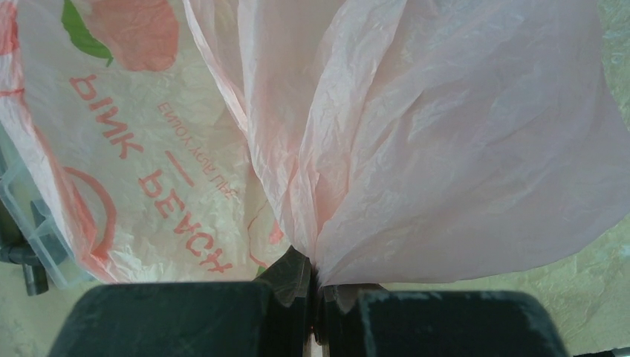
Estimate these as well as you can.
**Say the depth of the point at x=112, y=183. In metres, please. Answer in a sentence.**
The point at x=112, y=183 lies at roughly 0.188 metres from the camera.

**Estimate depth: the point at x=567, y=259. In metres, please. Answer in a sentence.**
The point at x=567, y=259 appears at a camera distance of 0.208 metres.

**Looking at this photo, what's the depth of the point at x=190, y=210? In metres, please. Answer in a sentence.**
From where the picture was taken, the point at x=190, y=210 is about 0.205 metres away.

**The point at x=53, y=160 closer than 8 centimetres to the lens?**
nope

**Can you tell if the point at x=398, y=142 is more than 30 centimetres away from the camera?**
nope

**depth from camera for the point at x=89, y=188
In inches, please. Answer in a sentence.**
From the viewpoint of this photo, the point at x=89, y=188 is 7.1 inches away.

